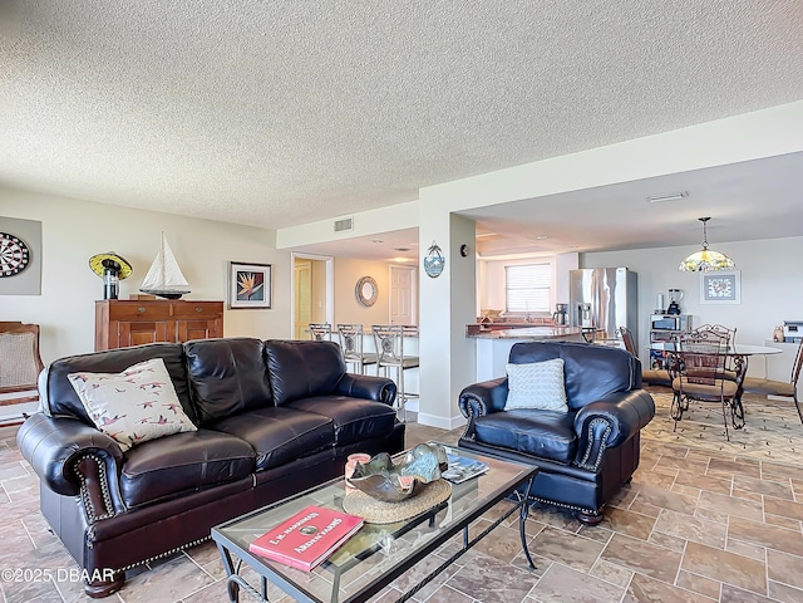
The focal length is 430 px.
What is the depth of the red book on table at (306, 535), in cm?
143.2
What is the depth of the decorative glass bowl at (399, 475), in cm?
175.0
